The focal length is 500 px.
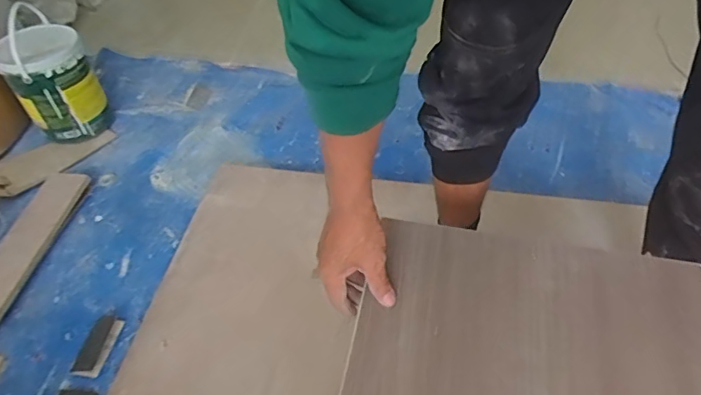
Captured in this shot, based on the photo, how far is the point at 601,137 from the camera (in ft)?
3.862

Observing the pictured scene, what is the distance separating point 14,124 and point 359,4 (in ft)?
3.839

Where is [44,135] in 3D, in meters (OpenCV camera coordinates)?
(-0.689, -0.139, 1.192)

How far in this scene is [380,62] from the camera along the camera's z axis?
382 millimetres

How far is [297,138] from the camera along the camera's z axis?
120.6 cm

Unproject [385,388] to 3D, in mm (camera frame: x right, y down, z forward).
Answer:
(35, 190, 495)

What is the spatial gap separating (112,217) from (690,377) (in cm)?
102.1

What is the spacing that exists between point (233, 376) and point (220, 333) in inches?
3.21

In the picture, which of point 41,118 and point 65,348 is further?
point 41,118

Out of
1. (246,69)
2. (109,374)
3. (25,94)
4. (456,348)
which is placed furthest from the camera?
(246,69)

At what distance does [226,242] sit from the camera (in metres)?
0.985

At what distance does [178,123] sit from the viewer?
124.9cm

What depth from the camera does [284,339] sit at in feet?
2.815

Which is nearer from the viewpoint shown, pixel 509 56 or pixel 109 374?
pixel 509 56

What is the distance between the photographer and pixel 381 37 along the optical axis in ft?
1.218

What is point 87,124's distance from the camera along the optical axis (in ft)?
3.924

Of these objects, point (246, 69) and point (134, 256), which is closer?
point (134, 256)

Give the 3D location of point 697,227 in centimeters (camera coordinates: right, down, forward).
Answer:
(49.3, 4.2, 68.2)

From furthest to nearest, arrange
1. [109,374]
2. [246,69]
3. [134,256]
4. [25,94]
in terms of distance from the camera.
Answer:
[246,69] → [25,94] → [134,256] → [109,374]

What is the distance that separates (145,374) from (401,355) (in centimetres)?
48.3

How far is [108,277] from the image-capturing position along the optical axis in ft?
3.176

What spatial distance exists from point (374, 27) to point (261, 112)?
3.081 feet

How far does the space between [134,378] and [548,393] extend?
629 millimetres
